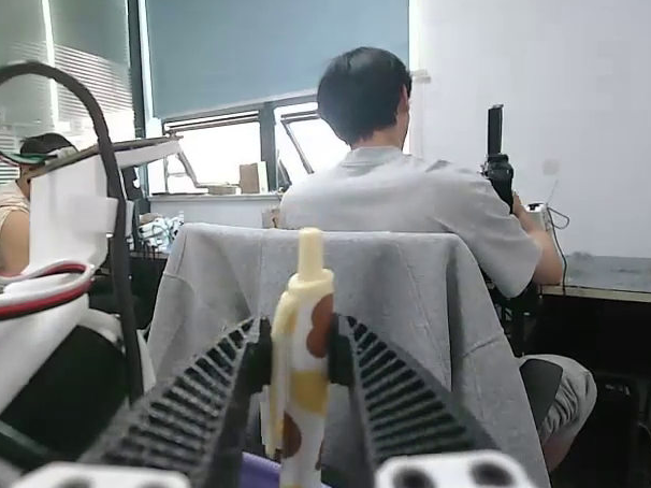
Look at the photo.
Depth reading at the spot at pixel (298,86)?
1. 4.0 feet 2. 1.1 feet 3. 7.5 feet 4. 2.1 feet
3
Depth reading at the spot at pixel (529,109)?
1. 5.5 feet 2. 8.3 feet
1
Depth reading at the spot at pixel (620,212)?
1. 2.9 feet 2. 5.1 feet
2
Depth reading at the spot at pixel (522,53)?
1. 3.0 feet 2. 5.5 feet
2
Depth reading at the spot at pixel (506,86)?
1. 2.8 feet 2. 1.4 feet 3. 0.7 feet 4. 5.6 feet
4
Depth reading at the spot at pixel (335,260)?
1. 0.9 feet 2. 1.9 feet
2
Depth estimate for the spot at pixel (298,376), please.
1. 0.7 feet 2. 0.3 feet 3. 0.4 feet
3
